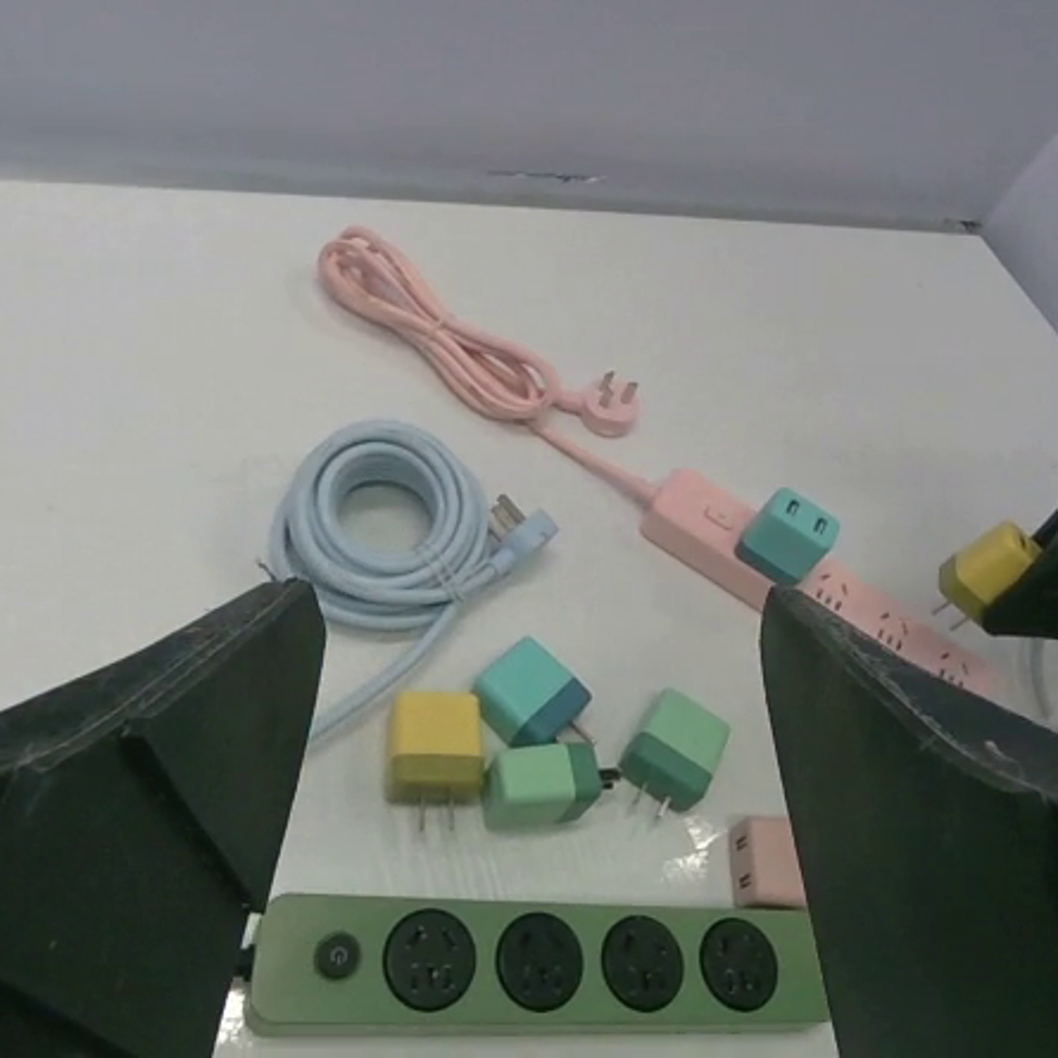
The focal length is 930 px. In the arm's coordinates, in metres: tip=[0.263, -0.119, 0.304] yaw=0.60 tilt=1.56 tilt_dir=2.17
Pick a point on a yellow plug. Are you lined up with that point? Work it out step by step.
Yellow plug: pixel (987, 569)
Going straight down, the gripper lands at: (327, 949)
Error right in the image: about 0.274 m
Error up in the image: about 0.172 m
Image right, in the arm's axes = (cos(yaw), sin(yaw)) = (cos(0.60), sin(0.60)) = (0.825, 0.565)
Image up, in the arm's axes = (-sin(yaw), cos(yaw)) = (-0.565, 0.825)
Move = error right * image right + error up * image up = 0.274 * (0.825, 0.565) + 0.172 * (-0.565, 0.825) = (0.129, 0.297) m
Target = tip + move = (0.263, -0.119) + (0.129, 0.297) = (0.392, 0.178) m
Length of the move = sqrt(0.129^2 + 0.297^2) = 0.324 m
Lined up (within 0.02 m)? 0.324 >= 0.02, so no
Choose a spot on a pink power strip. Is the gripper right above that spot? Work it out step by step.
Pink power strip: pixel (690, 521)
Going straight down, the gripper lands at: (327, 949)
Error right in the image: about 0.167 m
Error up in the image: about 0.243 m
Image right, in the arm's axes = (cos(yaw), sin(yaw)) = (cos(0.60), sin(0.60)) = (0.825, 0.565)
Image up, in the arm's axes = (-sin(yaw), cos(yaw)) = (-0.565, 0.825)
Move = error right * image right + error up * image up = 0.167 * (0.825, 0.565) + 0.243 * (-0.565, 0.825) = (0.000, 0.295) m
Target = tip + move = (0.263, -0.119) + (0.000, 0.295) = (0.263, 0.176) m
Length of the move = sqrt(0.000^2 + 0.295^2) = 0.295 m
Lined up (within 0.02 m)? 0.295 >= 0.02, so no
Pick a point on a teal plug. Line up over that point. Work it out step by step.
Teal plug: pixel (790, 533)
Going straight down, the gripper lands at: (327, 949)
Error right in the image: about 0.206 m
Error up in the image: about 0.216 m
Image right, in the arm's axes = (cos(yaw), sin(yaw)) = (cos(0.60), sin(0.60)) = (0.825, 0.565)
Image up, in the arm's axes = (-sin(yaw), cos(yaw)) = (-0.565, 0.825)
Move = error right * image right + error up * image up = 0.206 * (0.825, 0.565) + 0.216 * (-0.565, 0.825) = (0.048, 0.295) m
Target = tip + move = (0.263, -0.119) + (0.048, 0.295) = (0.311, 0.176) m
Length of the move = sqrt(0.048^2 + 0.295^2) = 0.299 m
Lined up to begin with (within 0.02 m)? 0.299 >= 0.02, so no
